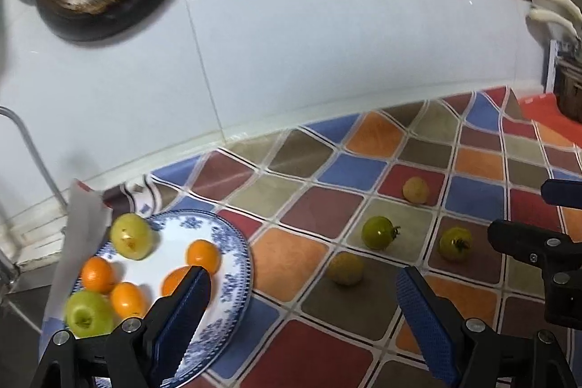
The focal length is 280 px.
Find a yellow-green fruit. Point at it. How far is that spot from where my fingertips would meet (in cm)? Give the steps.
Where the fingertips would meet: pixel (302, 268), depth ≈ 13.1 cm
Yellow-green fruit: pixel (344, 270), depth ≈ 19.8 cm
Ahead = object depth - fingertip depth = 19.8 - 13.1 = 6.7 cm
Right of the fingertips ≈ 3.1 cm
Down from the fingertips ≈ 2.0 cm
Distance = √(ahead² + right² + down²) = √(6.7² + 3.1² + 2.0²) = 7.6 cm
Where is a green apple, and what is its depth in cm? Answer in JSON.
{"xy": [88, 311], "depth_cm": 16.4}
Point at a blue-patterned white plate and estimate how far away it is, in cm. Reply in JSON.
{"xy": [177, 228], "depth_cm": 28.3}
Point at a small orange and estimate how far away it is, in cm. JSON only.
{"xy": [98, 274], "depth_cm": 20.7}
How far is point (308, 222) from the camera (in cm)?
27.1
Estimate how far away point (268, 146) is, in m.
0.351
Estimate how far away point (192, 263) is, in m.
0.218
